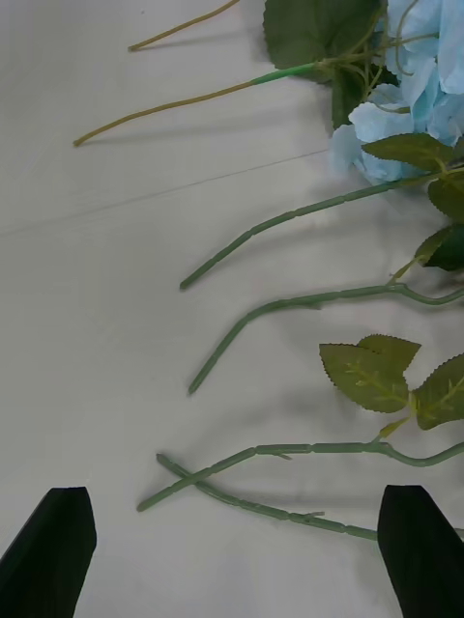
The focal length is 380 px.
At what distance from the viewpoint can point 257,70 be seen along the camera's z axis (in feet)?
0.991

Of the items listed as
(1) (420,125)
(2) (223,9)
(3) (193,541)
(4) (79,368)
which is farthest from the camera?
(2) (223,9)

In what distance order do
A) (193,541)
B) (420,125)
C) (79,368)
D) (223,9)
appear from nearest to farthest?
(420,125) → (193,541) → (79,368) → (223,9)

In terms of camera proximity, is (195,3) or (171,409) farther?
(195,3)

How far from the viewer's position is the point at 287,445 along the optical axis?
0.252 metres

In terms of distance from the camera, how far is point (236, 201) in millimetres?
285

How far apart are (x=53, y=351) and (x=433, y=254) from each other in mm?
272

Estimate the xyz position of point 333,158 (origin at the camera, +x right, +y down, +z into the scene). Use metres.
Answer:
(0.078, -0.110, 0.275)

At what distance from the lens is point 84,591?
252mm

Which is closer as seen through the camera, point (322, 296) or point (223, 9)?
point (322, 296)

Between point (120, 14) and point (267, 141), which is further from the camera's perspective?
point (120, 14)

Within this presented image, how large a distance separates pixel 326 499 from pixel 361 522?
0.98 inches

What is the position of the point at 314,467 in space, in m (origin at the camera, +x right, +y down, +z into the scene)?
(0.057, 0.103, 0.247)

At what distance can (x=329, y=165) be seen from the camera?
11.08 inches

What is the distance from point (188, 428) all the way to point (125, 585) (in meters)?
0.111

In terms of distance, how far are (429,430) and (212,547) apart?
16.1 centimetres

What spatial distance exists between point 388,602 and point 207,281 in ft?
0.769

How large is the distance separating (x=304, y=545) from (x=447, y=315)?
0.582ft

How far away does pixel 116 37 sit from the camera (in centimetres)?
32.5

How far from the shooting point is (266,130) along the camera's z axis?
292 mm

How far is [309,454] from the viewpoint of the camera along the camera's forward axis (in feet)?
0.817

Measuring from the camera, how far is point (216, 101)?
30.2 centimetres

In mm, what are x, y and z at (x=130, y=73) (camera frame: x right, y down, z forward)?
(-82, -200, 317)
